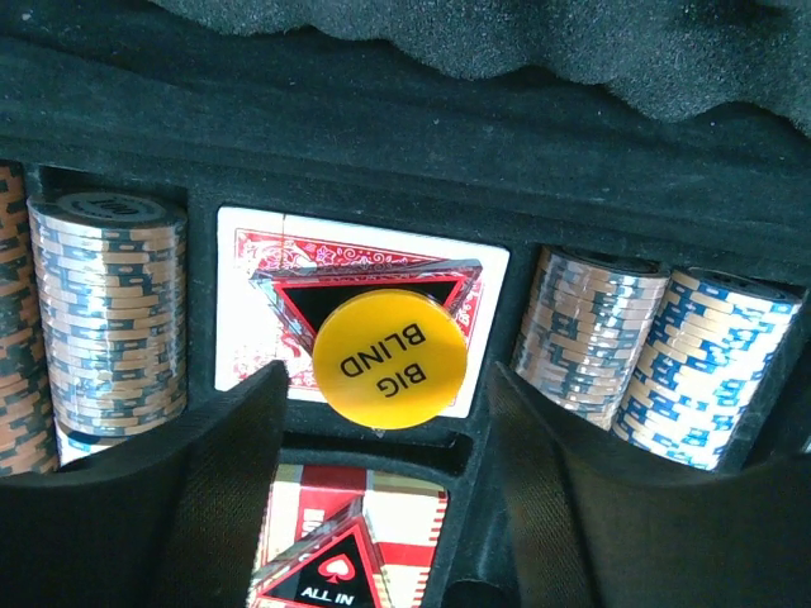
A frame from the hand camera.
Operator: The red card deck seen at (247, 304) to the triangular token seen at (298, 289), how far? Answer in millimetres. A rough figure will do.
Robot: 20
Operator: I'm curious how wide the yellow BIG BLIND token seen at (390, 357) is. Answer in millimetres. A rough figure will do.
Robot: 48
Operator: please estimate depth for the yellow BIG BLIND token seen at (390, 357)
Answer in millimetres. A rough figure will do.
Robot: 155
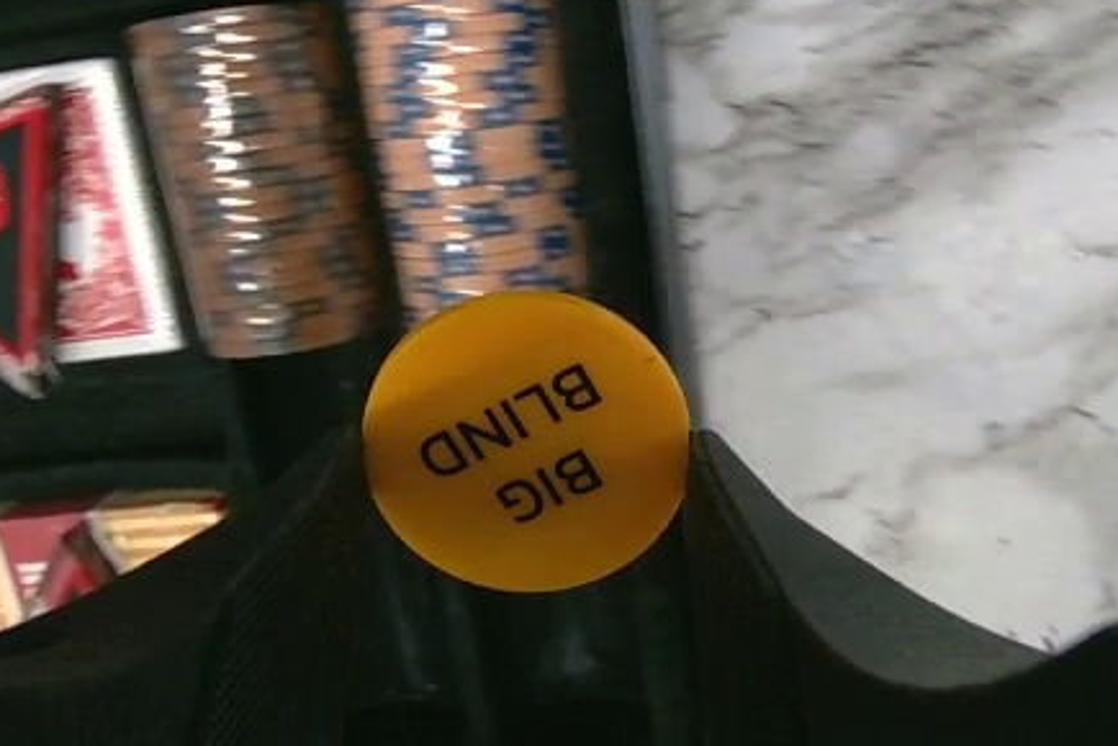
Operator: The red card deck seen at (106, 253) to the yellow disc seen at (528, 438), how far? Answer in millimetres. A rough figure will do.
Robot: 128
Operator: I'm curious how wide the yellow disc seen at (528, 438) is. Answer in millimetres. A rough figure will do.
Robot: 47
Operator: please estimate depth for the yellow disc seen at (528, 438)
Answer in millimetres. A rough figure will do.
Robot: 145
